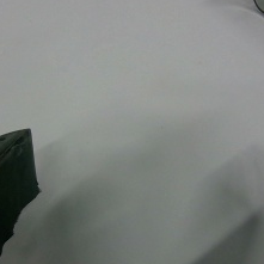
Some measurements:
Measure the straight-line distance from the spot at pixel (x=70, y=128) to the spot at pixel (x=105, y=80).
1) 52 millimeters
2) 35 millimeters

2

Straight-line distance, the spot at pixel (x=35, y=75) to the spot at pixel (x=129, y=217)?
1) 97 millimeters
2) 195 millimeters
3) 393 millimeters
4) 48 millimeters

1

Is the spot at pixel (x=105, y=80) nearer than 300 millimeters to the camera or not?
1) Yes
2) No

1

Estimate the distance from the camera to the spot at pixel (x=35, y=75).
1) 253 millimeters
2) 148 millimeters

2

Depth to the spot at pixel (x=129, y=217), please.
1) 106 millimeters
2) 218 millimeters

1

I'd like to know the distance between the spot at pixel (x=231, y=130) and the spot at pixel (x=251, y=107). (Unit: mm)

20 millimeters

What's the camera's distance to the spot at pixel (x=70, y=128)?
1) 92 millimeters
2) 129 millimeters
3) 257 millimeters
4) 182 millimeters

2

